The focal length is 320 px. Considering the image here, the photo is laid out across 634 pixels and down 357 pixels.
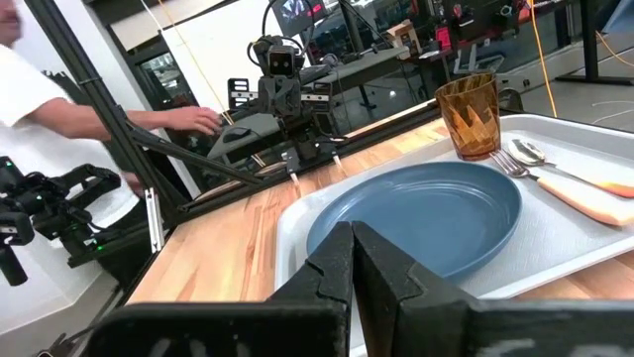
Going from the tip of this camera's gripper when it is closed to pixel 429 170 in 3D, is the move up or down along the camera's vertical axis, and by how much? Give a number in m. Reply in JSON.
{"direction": "up", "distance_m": 0.032}

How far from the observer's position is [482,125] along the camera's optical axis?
46.8cm

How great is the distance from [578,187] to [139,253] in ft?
3.000

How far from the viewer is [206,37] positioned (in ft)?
10.033

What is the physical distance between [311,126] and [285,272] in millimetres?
415

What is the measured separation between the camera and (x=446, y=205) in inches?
16.46

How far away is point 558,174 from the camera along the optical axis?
39.2 cm

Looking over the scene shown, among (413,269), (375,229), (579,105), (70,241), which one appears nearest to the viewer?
(413,269)

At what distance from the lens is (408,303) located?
57 millimetres

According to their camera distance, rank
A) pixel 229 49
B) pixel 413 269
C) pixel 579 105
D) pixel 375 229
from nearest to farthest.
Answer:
pixel 413 269 < pixel 375 229 < pixel 579 105 < pixel 229 49

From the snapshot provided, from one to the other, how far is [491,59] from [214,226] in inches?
144.78

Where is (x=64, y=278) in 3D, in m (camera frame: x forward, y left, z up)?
(2.556, 2.082, -0.796)

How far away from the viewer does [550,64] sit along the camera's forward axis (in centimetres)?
352.5

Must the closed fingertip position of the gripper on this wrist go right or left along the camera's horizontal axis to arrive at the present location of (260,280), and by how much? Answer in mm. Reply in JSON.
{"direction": "left", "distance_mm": 96}

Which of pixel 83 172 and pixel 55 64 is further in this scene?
pixel 55 64

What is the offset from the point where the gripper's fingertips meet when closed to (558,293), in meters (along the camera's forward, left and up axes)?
(0.147, -0.179, -0.073)

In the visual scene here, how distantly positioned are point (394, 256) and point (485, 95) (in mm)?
451

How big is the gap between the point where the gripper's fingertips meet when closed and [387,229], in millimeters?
330

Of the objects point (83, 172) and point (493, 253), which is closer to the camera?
point (493, 253)

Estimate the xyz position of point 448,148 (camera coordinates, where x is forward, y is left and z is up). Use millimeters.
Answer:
(568, -221, 55)

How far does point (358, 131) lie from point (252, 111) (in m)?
0.355

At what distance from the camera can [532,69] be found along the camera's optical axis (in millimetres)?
3477

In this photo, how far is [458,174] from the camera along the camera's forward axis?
17.09 inches

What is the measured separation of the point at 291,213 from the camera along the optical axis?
535 millimetres

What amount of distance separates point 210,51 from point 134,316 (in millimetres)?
3481

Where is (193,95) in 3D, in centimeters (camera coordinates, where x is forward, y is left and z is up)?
(321.5, 130.3, 83.9)

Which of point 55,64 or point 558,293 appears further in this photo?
point 55,64
